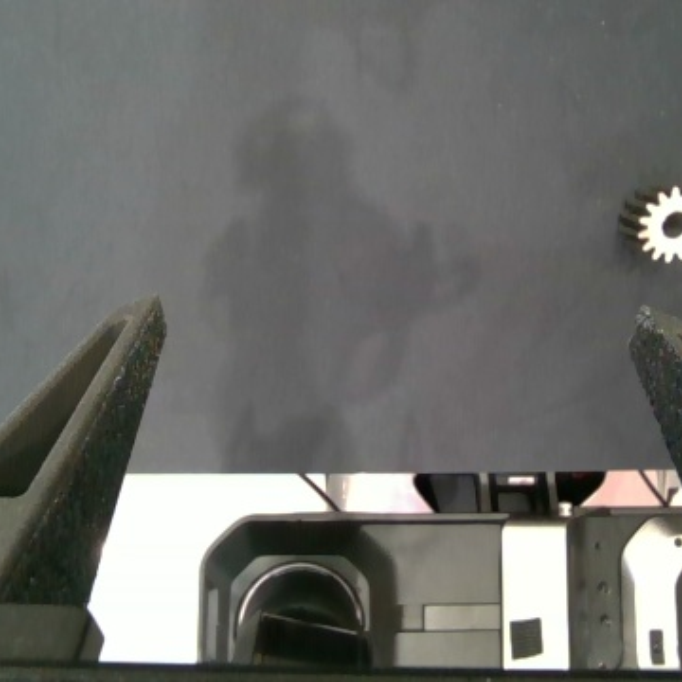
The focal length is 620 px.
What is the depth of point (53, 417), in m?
0.092
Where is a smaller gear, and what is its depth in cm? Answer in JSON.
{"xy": [664, 218], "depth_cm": 34.4}
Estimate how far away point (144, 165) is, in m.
0.341
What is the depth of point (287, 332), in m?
0.379
